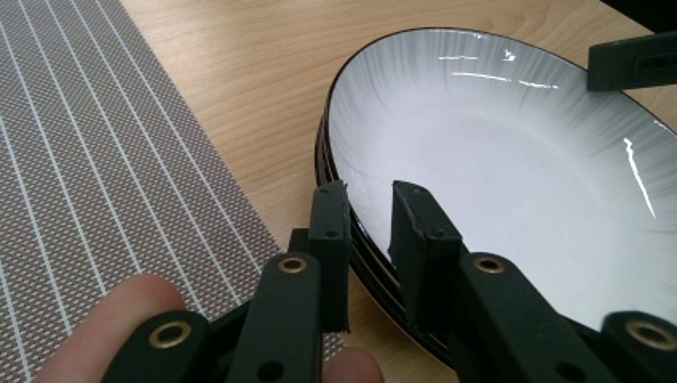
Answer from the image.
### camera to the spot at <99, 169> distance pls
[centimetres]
15.2 centimetres

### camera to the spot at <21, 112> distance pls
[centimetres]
16.1 centimetres

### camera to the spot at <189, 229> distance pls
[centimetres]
14.5 centimetres

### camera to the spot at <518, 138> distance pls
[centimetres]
20.2 centimetres

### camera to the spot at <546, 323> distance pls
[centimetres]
5.5 centimetres

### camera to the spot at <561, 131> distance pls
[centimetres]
20.1 centimetres

